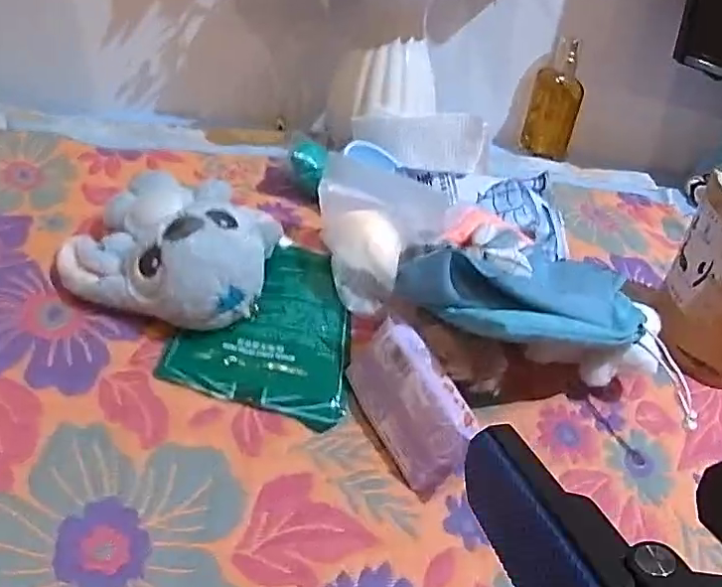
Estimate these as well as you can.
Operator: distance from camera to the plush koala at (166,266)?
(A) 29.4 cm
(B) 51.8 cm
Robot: A
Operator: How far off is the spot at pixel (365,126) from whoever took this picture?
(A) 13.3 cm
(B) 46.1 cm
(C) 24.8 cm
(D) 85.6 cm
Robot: B
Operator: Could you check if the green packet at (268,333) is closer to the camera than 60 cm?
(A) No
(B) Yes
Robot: B
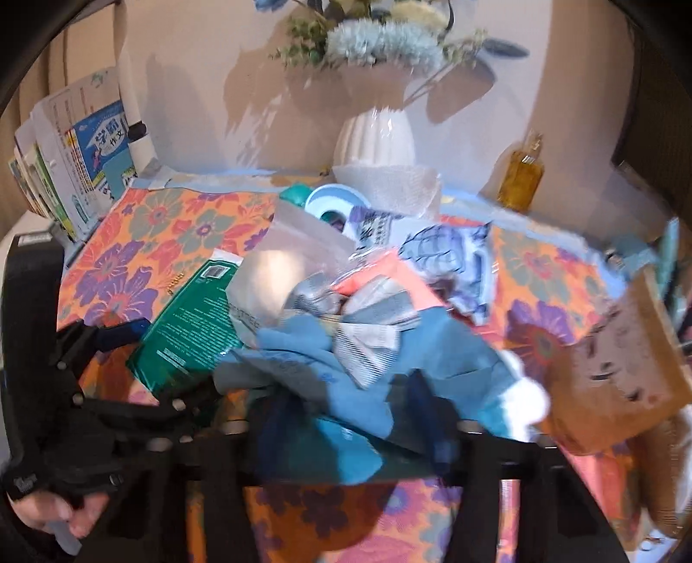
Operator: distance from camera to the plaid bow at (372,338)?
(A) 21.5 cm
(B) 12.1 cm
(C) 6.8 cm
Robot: B
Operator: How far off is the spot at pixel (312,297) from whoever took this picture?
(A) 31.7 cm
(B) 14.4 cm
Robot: B
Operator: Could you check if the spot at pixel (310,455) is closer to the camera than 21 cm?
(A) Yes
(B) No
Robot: A
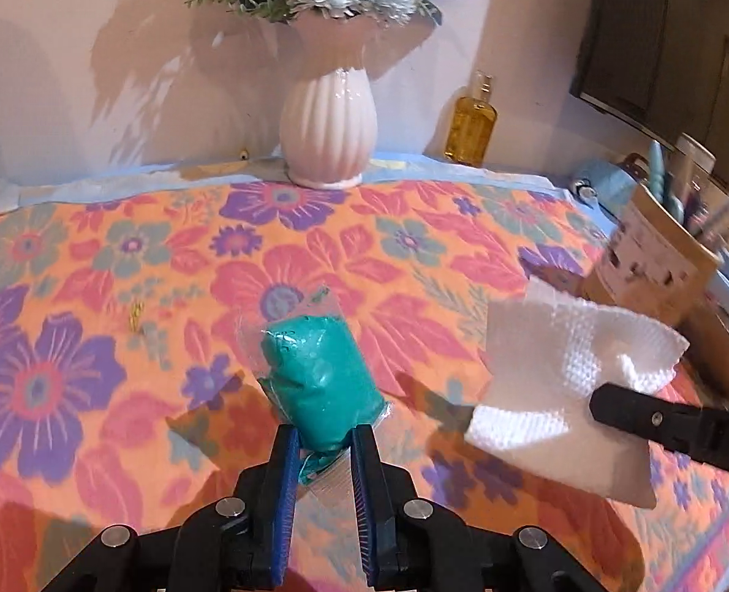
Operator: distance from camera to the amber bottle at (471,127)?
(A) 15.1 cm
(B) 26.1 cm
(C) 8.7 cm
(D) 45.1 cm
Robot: D
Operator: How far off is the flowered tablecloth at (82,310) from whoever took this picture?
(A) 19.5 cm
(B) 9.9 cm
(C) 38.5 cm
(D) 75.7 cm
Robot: A
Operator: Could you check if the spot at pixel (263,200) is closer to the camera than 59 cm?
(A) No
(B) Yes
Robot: B
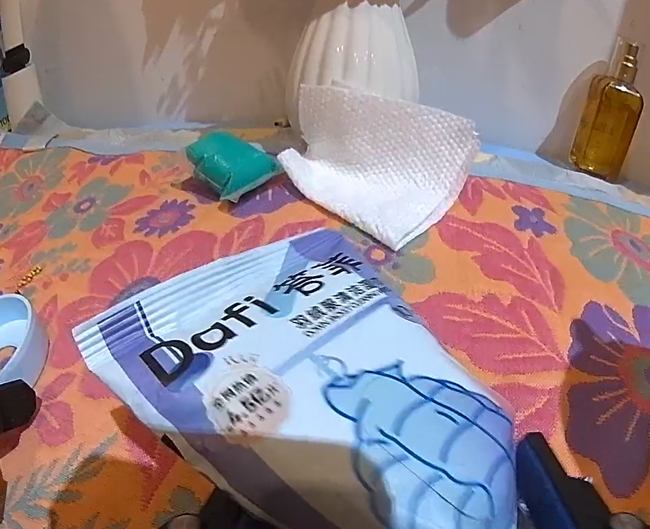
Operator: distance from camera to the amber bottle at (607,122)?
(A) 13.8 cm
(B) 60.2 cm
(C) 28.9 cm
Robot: C
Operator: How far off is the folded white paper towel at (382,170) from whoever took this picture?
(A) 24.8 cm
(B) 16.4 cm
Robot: A
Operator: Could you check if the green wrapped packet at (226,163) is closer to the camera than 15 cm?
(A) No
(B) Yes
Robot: A
